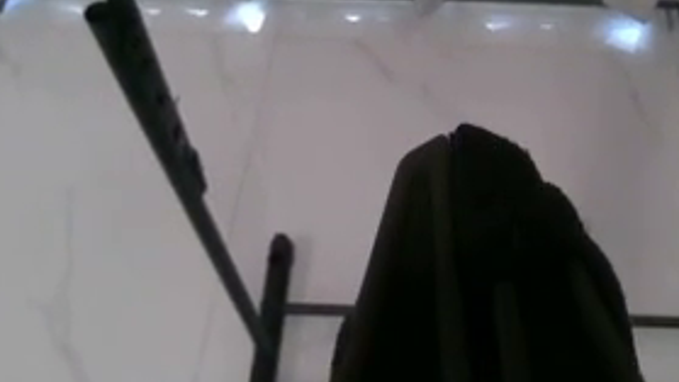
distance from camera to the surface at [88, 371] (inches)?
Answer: 51.1 in.
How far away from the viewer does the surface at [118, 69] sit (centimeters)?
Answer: 70.2 cm.
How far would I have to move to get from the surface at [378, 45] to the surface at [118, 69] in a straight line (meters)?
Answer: 0.968 m.
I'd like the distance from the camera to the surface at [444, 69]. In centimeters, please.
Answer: 156.1 cm.
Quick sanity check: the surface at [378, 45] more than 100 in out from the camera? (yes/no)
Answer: No.
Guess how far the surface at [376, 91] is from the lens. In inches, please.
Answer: 60.9 in.
